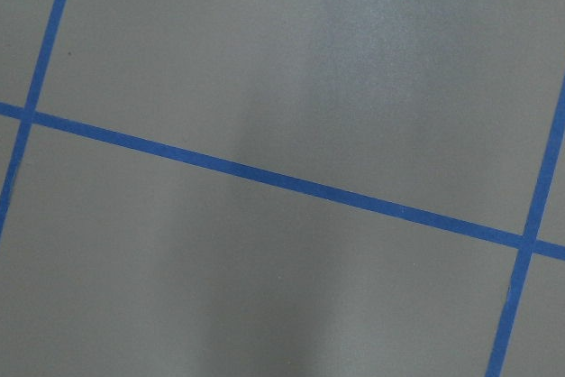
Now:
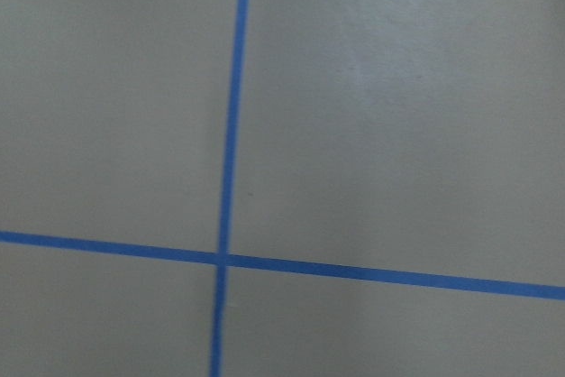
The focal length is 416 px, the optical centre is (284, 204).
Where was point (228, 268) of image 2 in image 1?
[32, 125]
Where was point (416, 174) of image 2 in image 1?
[236, 62]
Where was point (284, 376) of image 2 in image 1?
[66, 243]
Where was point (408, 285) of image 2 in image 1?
[205, 172]
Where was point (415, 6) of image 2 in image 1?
out of view
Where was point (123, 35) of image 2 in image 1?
out of view
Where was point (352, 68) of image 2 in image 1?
out of view
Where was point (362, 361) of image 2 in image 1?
[145, 240]
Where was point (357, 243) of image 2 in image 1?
[164, 121]
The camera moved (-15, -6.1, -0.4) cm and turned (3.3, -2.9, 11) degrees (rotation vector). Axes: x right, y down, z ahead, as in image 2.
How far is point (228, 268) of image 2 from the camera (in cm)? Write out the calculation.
Same point in image 1: (32, 125)
Lens distortion: small
Without the rotation = (32, 125) rotated by (-3.3, 2.9, -11) degrees = (53, 197)
Parallax in x = 53 - 228 = -175 px
Pixels from centre = 53 - 284 = -231 px
Depth = (focal length * move right - pixels from centre * move ahead) / parallax = (416 * (-15) - (-231) * (-0.4)) / (-175) = (-6240 - 92.4) / (-175) = -6332.4 / (-175) = 36.2 cm
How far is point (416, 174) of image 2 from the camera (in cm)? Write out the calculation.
Same point in image 1: (236, 62)
Lens distortion: small
Without the rotation = (236, 62) rotated by (-3.3, 2.9, -11) degrees = (234, 98)
Parallax in x = 234 - 416 = -182 px
Pixels from centre = 234 - 284 = -50 px
Depth = (focal length * move right - pixels from centre * move ahead) / parallax = (416 * (-15) - (-50) * (-0.4)) / (-182) = (-6240 - 20) / (-182) = -6260 / (-182) = 34.4 cm
